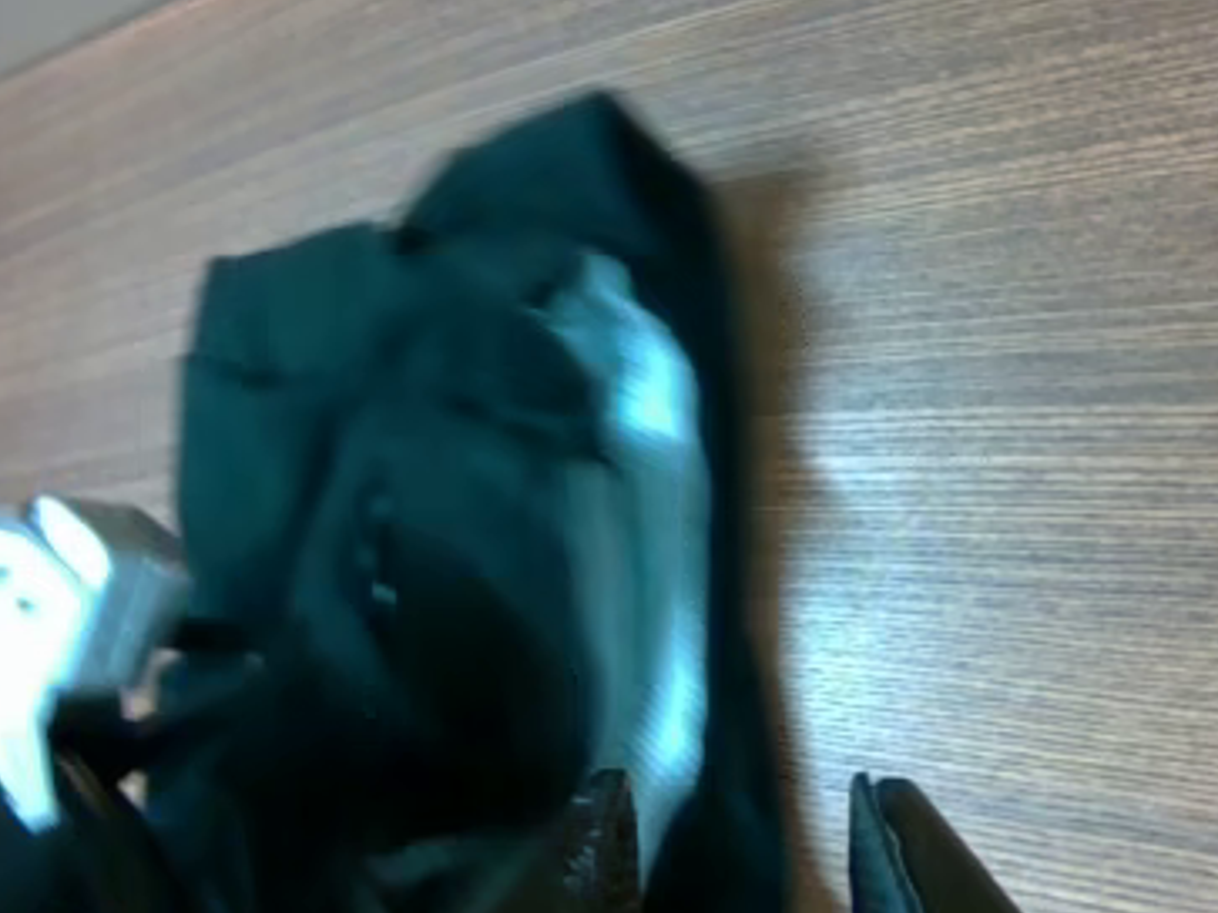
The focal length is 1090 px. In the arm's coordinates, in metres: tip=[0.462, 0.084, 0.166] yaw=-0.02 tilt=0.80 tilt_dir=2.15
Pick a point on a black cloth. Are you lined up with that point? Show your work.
Black cloth: pixel (387, 401)
Spot straight below the gripper: (1160, 722)
Error right in the image: about -0.215 m
Error up in the image: about 0.089 m
Image right, in the arm's axes = (cos(yaw), sin(yaw)) = (cos(-0.02), sin(-0.02)) = (1.000, -0.020)
Image up, in the arm's axes = (-sin(yaw), cos(yaw)) = (0.020, 1.000)
Move = error right * image right + error up * image up = -0.215 * (1.000, -0.020) + 0.089 * (0.020, 1.000) = (-0.213, 0.093) m
Target = tip + move = (0.462, 0.084) + (-0.213, 0.093) = (0.249, 0.177) m
Distance to move = sqrt((-0.213)^2 + 0.093^2) = 0.232 m
Lined up (within 0.02 m)? 0.232 >= 0.02, so no
